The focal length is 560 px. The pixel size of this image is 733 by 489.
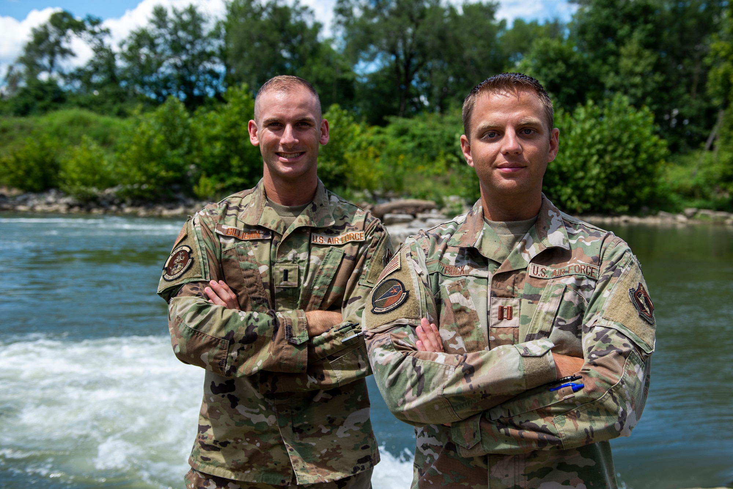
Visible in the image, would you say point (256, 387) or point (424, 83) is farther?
point (424, 83)

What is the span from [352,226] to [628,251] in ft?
3.96

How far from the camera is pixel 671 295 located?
10203mm

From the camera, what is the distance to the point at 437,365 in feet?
5.77

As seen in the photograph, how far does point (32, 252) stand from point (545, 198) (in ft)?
51.0

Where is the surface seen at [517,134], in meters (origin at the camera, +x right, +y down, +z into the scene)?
(0.52, -0.38, 1.95)

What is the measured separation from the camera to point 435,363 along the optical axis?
177 cm

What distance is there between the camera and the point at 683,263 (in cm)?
1369

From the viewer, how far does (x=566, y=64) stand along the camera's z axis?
34406 millimetres

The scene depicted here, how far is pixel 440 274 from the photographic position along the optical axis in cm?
201

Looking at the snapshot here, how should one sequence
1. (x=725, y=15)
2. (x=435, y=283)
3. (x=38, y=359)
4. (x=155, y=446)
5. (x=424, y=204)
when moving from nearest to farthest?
(x=435, y=283) → (x=155, y=446) → (x=38, y=359) → (x=424, y=204) → (x=725, y=15)

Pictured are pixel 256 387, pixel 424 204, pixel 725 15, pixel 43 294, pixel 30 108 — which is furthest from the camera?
pixel 30 108

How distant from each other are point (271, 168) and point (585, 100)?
37.7 meters

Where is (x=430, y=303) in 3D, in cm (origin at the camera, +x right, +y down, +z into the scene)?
(22, 21, 198)

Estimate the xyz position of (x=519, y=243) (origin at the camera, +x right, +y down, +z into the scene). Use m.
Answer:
(0.54, 0.00, 1.99)

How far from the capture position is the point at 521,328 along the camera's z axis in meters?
1.88

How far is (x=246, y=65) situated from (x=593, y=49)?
24.4m

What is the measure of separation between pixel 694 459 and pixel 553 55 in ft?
110

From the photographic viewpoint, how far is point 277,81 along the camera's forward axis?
262cm

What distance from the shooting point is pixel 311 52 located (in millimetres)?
43031

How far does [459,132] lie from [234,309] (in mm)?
30513

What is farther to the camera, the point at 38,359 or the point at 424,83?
the point at 424,83
